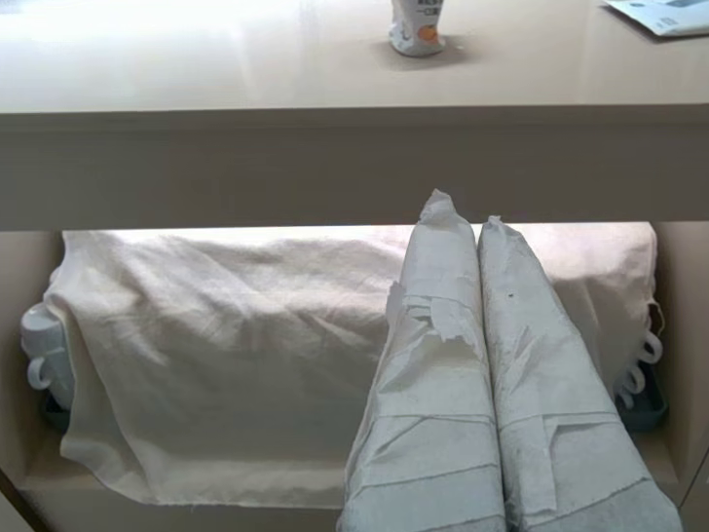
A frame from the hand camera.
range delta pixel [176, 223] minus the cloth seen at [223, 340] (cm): -25
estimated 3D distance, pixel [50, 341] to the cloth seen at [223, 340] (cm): 20
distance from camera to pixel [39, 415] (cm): 84
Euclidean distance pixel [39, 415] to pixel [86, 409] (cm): 8
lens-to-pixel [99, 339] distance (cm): 78
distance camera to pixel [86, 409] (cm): 80
